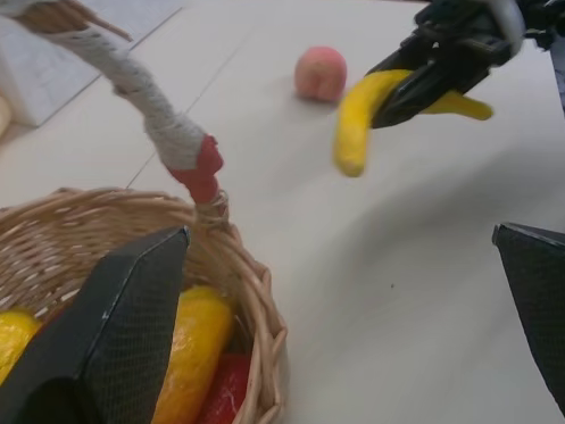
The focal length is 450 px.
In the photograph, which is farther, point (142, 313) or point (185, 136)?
point (185, 136)

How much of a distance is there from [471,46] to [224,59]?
0.40 m

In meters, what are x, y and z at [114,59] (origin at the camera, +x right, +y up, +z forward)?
(-0.056, 0.051, 0.149)

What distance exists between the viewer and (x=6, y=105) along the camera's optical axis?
1.595 feet

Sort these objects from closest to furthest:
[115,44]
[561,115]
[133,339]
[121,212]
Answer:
[133,339] → [115,44] → [121,212] → [561,115]

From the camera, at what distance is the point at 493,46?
0.27 m

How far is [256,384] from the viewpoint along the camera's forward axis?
0.603ft

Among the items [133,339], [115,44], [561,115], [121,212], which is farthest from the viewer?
[561,115]

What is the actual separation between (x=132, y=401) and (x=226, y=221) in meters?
0.16

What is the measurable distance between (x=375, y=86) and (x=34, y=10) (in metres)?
0.20

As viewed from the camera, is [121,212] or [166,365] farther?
[121,212]

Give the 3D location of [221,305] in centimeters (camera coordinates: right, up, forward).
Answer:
(-3.2, -4.8, 23.2)

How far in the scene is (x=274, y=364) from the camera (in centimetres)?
19.8

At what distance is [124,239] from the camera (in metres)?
0.28

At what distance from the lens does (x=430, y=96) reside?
28.3cm

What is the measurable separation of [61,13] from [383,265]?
0.878 ft

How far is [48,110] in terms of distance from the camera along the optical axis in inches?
19.96

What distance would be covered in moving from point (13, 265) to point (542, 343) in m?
0.28

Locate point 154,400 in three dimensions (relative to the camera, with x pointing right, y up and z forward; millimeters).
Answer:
(-22, -32, 76)

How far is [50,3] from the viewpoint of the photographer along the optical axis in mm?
129

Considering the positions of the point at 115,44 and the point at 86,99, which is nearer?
the point at 115,44

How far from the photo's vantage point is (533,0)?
0.29 metres

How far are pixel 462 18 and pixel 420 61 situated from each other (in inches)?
1.44
